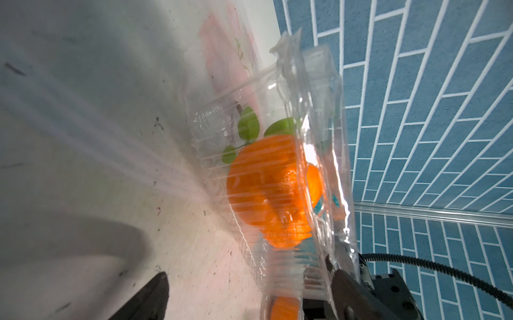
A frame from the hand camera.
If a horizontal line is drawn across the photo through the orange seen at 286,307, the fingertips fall above it.
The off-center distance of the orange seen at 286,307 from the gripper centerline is 5 centimeters to the right.
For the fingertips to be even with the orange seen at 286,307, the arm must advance 9 centimeters.
